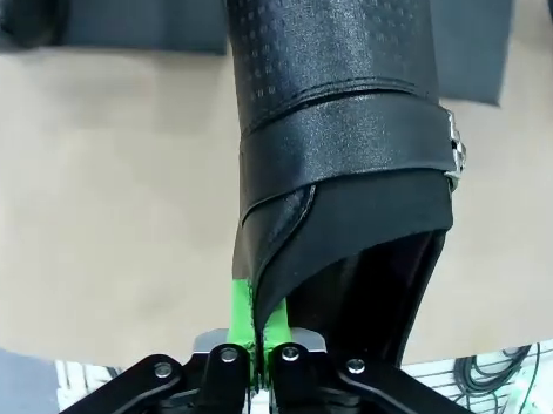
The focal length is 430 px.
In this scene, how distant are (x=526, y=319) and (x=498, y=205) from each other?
183mm

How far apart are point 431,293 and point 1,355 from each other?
59.74 inches

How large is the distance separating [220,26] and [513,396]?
85.2 centimetres

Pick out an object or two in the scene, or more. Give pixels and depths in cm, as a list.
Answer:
- black shoe [339,81]: 10.7 cm

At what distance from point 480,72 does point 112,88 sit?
0.345m

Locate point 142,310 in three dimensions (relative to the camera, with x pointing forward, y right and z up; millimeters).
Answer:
(412, -136, -107)

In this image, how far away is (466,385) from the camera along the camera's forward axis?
2.212ft

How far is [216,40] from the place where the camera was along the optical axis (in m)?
0.312

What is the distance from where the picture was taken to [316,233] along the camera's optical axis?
108mm

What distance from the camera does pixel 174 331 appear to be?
0.422m

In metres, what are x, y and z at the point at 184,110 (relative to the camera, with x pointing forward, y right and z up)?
(0.380, -0.084, 0.089)

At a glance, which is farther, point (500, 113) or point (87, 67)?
point (500, 113)

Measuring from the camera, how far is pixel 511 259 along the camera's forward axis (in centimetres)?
47.5

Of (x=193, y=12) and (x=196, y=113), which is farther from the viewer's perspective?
(x=196, y=113)

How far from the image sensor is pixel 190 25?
304mm

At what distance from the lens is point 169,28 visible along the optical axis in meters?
0.303

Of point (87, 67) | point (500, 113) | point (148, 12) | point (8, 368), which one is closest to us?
point (148, 12)

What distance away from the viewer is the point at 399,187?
0.353ft
